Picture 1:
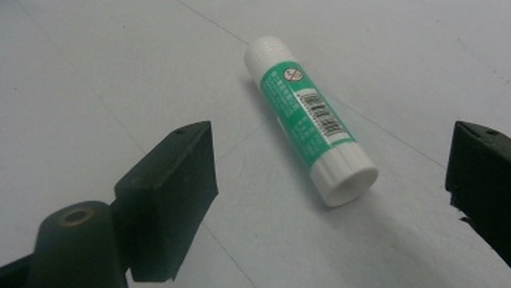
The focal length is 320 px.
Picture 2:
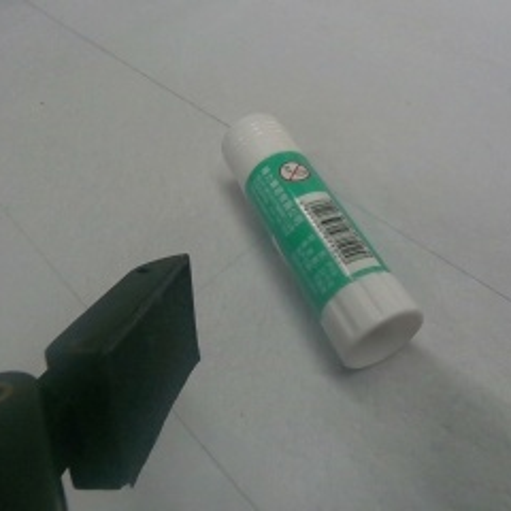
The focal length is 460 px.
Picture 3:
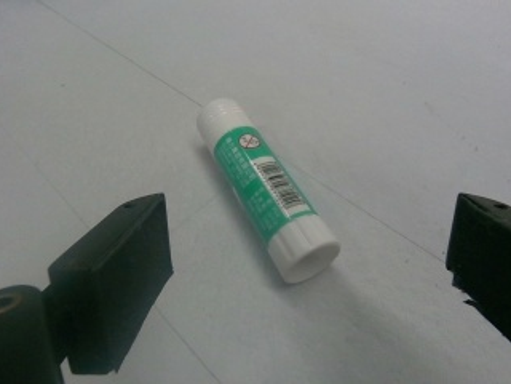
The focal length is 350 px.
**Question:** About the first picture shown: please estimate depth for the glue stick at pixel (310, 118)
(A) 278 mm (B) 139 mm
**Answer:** B

